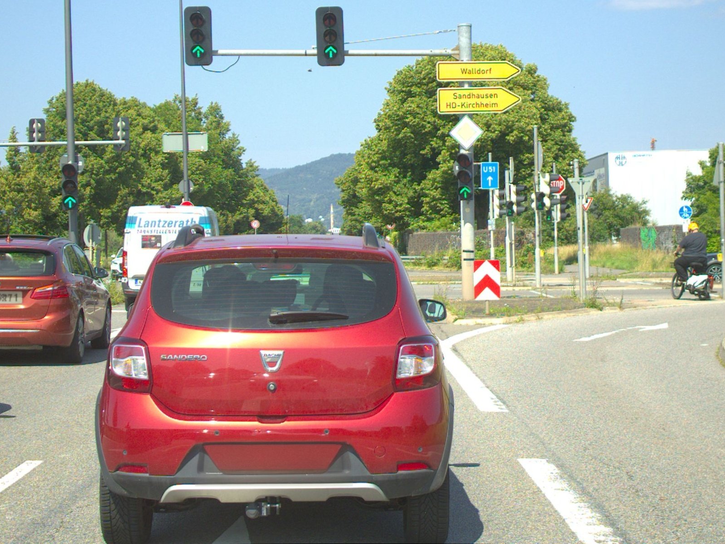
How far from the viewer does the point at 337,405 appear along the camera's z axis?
23.4ft

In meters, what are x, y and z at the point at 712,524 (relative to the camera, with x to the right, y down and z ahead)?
(1.89, 1.35, 8.39)

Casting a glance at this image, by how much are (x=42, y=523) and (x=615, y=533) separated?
10.1 feet

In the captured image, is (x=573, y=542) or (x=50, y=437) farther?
(x=50, y=437)

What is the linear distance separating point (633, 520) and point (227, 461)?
111 inches

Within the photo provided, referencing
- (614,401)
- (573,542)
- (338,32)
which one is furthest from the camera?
(338,32)

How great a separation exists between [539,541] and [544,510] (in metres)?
0.83

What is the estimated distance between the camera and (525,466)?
10456mm

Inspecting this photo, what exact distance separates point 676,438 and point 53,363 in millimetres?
9449

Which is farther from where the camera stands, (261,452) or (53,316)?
(53,316)

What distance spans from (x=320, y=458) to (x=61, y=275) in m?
11.8

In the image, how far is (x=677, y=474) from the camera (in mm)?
10159

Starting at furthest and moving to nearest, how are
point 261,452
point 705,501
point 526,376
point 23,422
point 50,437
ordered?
point 526,376 → point 23,422 → point 50,437 → point 705,501 → point 261,452

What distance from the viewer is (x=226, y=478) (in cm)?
687

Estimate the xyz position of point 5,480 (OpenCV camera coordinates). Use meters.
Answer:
(-2.25, 1.30, 9.77)

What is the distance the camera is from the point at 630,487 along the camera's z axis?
31.6ft

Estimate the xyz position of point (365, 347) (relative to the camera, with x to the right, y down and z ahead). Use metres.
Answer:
(0.01, 0.35, 7.18)

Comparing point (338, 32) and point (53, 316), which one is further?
point (338, 32)

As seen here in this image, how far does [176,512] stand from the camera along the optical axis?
7310mm

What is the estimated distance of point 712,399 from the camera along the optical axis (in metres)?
14.9

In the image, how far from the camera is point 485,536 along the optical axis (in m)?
8.14

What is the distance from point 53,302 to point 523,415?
23.3ft

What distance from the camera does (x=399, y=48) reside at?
3722 centimetres
